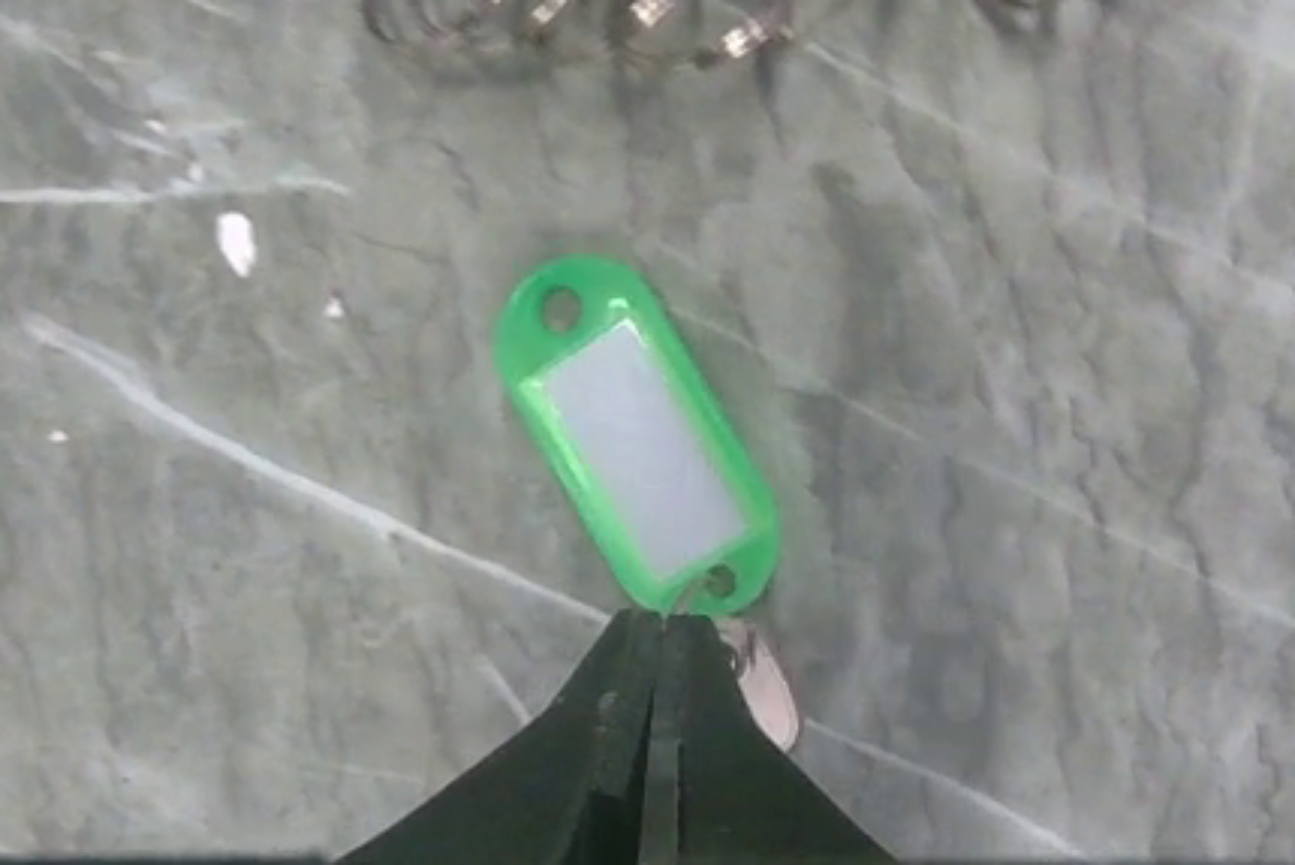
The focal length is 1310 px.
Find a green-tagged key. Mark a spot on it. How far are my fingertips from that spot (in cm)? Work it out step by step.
Where the fingertips would meet: pixel (659, 646), depth ≈ 14.9 cm
Green-tagged key: pixel (603, 381), depth ≈ 16.2 cm
Forward = object depth - fingertip depth = 16.2 - 14.9 = 1.3 cm
Right of the fingertips ≈ -0.7 cm
Down from the fingertips ≈ -3.1 cm
Straight-line distance = sqrt(forward^2 + right^2 + down^2) = sqrt(1.3^2 + (-0.7)^2 + (-3.1)^2) = 3.4 cm
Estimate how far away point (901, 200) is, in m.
0.158
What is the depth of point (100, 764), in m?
0.186
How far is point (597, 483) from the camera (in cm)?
16.4
